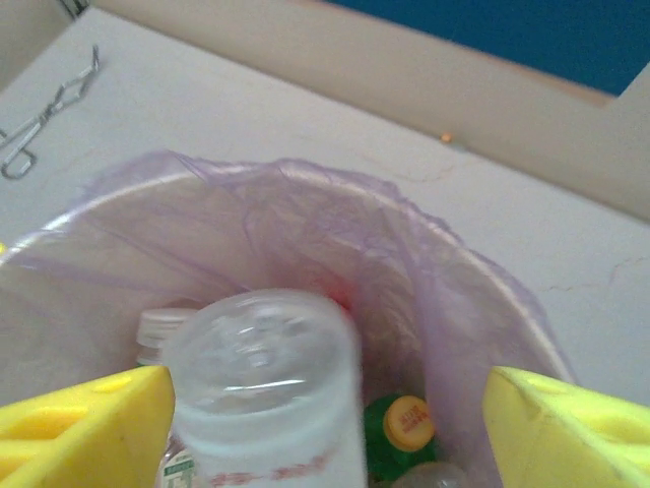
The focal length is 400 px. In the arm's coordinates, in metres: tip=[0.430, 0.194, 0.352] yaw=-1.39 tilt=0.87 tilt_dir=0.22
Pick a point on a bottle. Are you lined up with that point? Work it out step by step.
Bottle: pixel (398, 426)
Going straight down, the gripper lands at: (342, 406)
Gap right in the picture ≈ 0.036 m
Gap up in the picture ≈ -0.013 m
Picture right, in the arm's axes = (cos(yaw), sin(yaw)) = (cos(-1.39), sin(-1.39)) = (0.180, -0.984)
Picture up, in the arm's axes = (-sin(yaw), cos(yaw)) = (0.984, 0.180)
Move = gap right × picture right + gap up × picture up = 0.036 × (0.180, -0.984) + (-0.013) × (0.984, 0.180) = (-0.006, -0.038) m
New position = tip + move = (0.430, 0.194) + (-0.006, -0.038) = (0.424, 0.156) m
Length of the move = √((-0.006)² + (-0.038)²) = 0.038 m
Lined up (within 0.02 m)? 0.038 ≥ 0.02, so no
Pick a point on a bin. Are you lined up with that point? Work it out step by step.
Bin: pixel (170, 229)
Going straight down, the gripper lands at: (342, 406)
Gap right in the picture ≈ -0.077 m
Gap up in the picture ≈ 0.072 m
Picture right, in the arm's axes = (cos(yaw), sin(yaw)) = (cos(-1.39), sin(-1.39)) = (0.180, -0.984)
Picture up, in the arm's axes = (-sin(yaw), cos(yaw)) = (0.984, 0.180)
Move = gap right × picture right + gap up × picture up = -0.077 × (0.180, -0.984) + 0.072 × (0.984, 0.180) = (0.057, 0.089) m
New position = tip + move = (0.430, 0.194) + (0.057, 0.089) = (0.487, 0.283) m
Length of the move = √(0.057² + 0.089²) = 0.106 m
Lined up (within 0.02 m)? 0.106 ≥ 0.02, so no
